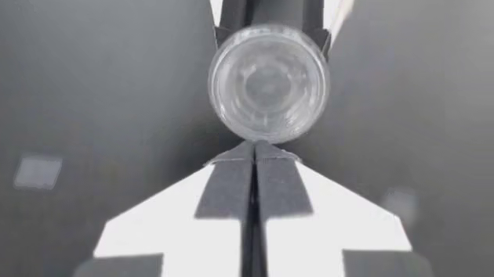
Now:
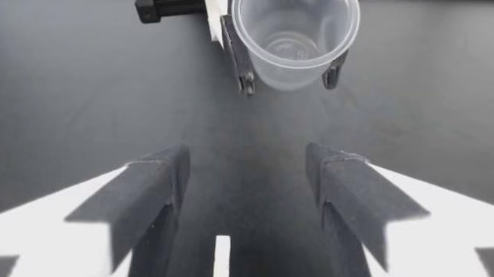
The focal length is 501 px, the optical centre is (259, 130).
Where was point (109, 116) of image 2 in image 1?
[107, 57]
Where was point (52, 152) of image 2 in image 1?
[43, 95]
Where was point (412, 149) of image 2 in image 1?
[439, 118]
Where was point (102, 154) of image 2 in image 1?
[97, 101]
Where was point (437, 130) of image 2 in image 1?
[467, 98]
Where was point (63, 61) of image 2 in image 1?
out of view
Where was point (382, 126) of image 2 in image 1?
[407, 89]
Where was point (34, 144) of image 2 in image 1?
[23, 84]
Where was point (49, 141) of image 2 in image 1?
[39, 82]
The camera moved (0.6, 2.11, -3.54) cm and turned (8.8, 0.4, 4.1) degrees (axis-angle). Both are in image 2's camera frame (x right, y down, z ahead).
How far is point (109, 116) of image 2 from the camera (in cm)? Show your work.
Match in image 1: (107, 57)
Lens distortion: small
Without the rotation = (107, 57) rotated by (-8.8, -0.4, -4.1) degrees = (102, 145)
Disparity in y = 145 - 116 = 29 px
Pixels from centre = 145 - 130 = 15 px
Depth = (focal length · move down - pixels from centre · move ahead) / disparity = (501 · 2.11 - 15 · (-3.54)) / 29 = (1057.11 - (-53.1)) / 29 = 1110.21 / 29 = 38.3 cm
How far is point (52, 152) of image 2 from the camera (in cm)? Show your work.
Match in image 1: (43, 95)
Lens distortion: small
Without the rotation = (43, 95) rotated by (-8.8, -0.4, -4.1) degrees = (39, 188)
Disparity in y = 188 - 152 = 36 px
Pixels from centre = 188 - 130 = 58 px
Depth = (focal length · move down - pixels from centre · move ahead) / disparity = (501 · 2.11 - 58 · (-3.54)) / 36 = (1057.11 - (-205.32)) / 36 = 1262.43 / 36 = 35.1 cm
